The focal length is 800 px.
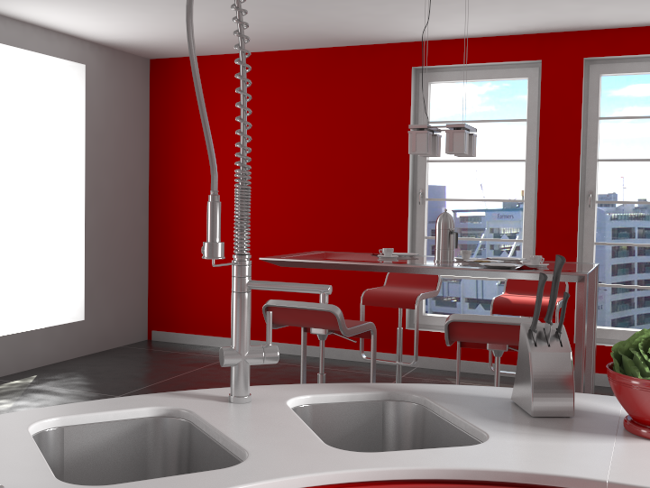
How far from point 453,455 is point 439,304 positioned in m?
5.19

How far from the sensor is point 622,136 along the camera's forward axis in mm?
5923

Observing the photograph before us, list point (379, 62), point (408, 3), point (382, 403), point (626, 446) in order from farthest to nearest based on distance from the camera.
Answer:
point (379, 62) > point (408, 3) > point (382, 403) > point (626, 446)

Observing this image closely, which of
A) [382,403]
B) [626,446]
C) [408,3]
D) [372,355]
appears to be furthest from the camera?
[408,3]

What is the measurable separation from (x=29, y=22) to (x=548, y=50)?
385 cm

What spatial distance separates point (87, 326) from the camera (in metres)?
6.66

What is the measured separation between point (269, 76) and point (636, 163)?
3044 mm

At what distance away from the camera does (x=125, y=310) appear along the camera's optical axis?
23.4ft

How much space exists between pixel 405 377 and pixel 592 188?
6.53 feet

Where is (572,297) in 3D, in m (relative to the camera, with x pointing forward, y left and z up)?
(5.98, -1.84, -0.40)

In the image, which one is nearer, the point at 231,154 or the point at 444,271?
the point at 444,271

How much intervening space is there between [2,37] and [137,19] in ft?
3.18

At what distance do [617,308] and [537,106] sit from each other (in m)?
1.62

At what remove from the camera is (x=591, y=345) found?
4.39m

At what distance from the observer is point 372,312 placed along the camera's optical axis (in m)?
6.59

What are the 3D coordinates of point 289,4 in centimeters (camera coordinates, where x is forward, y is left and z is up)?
(525, 23, 157)

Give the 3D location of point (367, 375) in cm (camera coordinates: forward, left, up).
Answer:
(610, -32, -100)

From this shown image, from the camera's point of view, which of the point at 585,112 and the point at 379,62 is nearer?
the point at 585,112

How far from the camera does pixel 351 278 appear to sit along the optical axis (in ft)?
21.8

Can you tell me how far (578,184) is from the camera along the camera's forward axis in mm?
5936

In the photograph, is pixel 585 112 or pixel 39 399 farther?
pixel 585 112

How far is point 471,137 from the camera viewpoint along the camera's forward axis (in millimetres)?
4343

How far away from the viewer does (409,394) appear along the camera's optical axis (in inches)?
71.0
